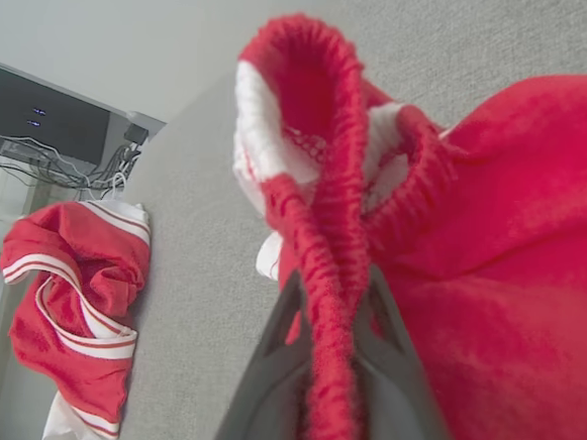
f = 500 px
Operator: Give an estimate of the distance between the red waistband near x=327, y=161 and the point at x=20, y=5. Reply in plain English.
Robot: That's roughly 0.924 metres.
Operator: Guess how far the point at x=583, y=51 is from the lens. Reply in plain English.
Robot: I'd estimate 0.166 metres.
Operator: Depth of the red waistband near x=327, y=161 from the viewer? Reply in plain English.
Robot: It's roughly 0.097 metres from the lens.
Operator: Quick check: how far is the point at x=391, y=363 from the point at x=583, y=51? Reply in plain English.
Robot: Around 0.150 metres.
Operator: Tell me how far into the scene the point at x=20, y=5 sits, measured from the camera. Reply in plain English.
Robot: 0.832 metres, roughly.
